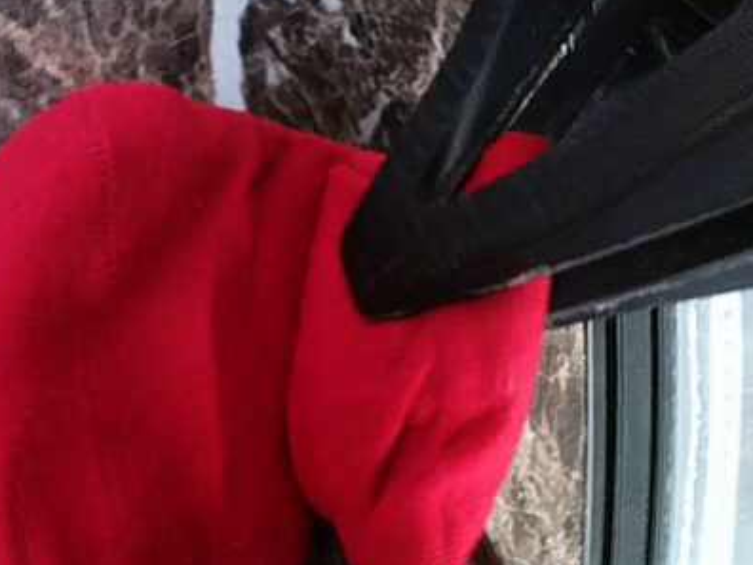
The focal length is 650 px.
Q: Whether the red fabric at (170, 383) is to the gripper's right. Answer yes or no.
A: no
